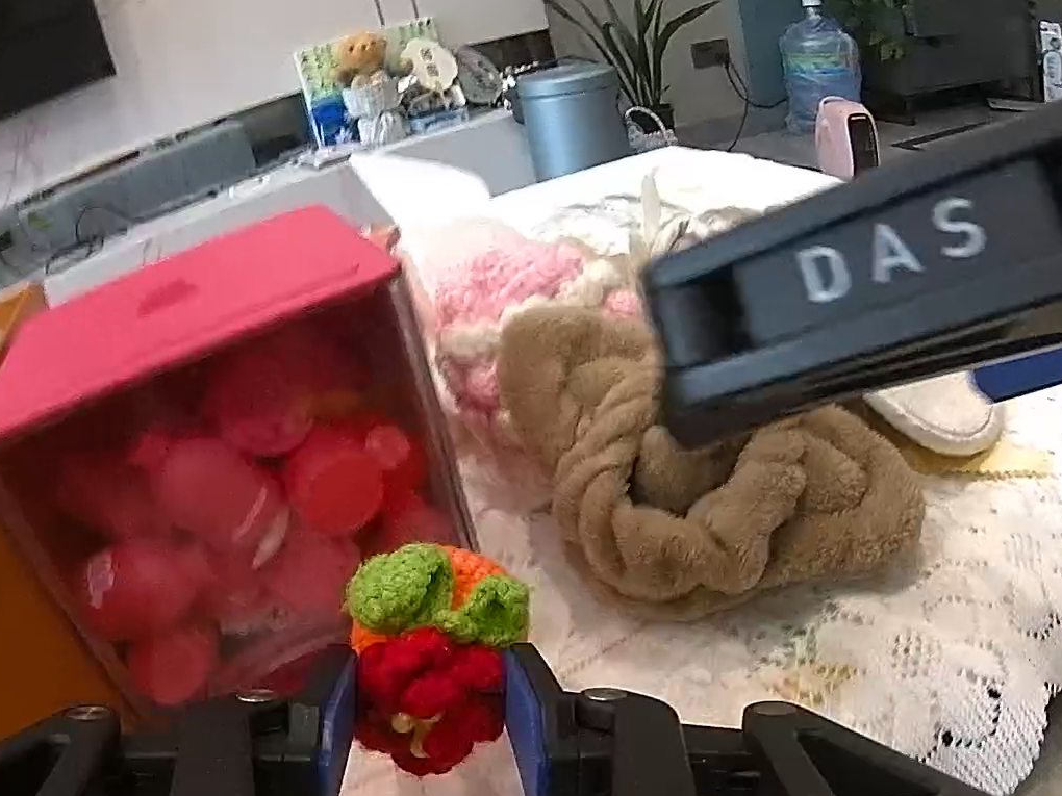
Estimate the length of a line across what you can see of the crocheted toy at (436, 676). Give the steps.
Real size: about 4.0 cm
Endpoints: (436, 544), (436, 773)
Size in pixels = 773 - 544 = 229 px
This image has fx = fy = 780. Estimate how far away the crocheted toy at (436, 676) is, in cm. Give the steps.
Depth = focal length * real size / size in pixels = 780 * 4.0 / 229 = 13.6 cm
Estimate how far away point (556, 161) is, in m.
1.694
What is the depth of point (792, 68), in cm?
215.9
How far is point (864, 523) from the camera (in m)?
0.200
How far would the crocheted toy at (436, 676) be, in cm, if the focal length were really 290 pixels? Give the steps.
Depth = focal length * real size / size in pixels = 290 * 4.0 / 229 = 5.1 cm
